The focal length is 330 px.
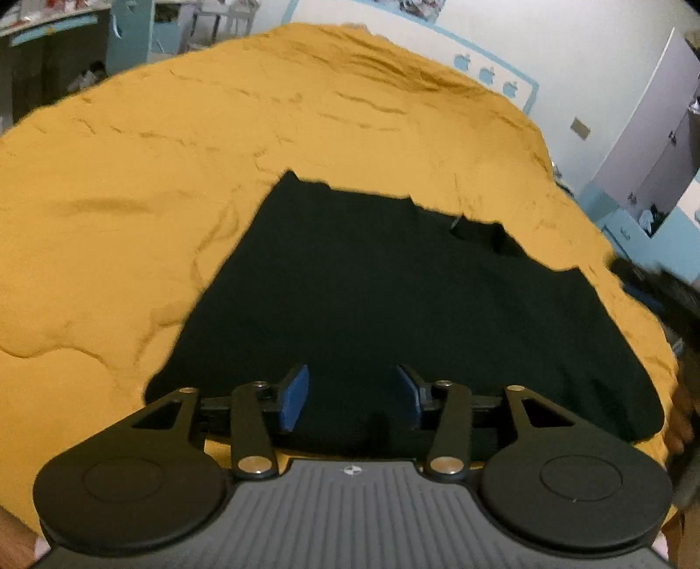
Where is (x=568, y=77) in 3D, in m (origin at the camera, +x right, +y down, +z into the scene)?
(1.367, -1.389, 1.441)

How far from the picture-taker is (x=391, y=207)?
0.412 metres

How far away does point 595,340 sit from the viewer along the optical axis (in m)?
0.358

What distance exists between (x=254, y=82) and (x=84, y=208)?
627 millimetres

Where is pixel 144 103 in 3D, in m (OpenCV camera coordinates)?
(-0.360, -0.325, 0.405)

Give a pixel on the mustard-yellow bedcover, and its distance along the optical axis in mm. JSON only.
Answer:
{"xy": [174, 174], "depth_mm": 311}

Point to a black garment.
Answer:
(393,298)

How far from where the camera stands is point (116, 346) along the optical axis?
159 millimetres

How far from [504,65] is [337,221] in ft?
6.390

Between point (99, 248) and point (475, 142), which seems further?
point (475, 142)

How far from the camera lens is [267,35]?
1.114 m

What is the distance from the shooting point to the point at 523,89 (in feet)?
5.109

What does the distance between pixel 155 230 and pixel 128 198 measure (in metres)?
0.058

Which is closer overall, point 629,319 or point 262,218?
point 262,218

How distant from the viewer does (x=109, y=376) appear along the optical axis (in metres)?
0.144

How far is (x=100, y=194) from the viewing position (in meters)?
0.246

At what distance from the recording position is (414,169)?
0.579 meters

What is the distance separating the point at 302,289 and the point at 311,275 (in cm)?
1.9
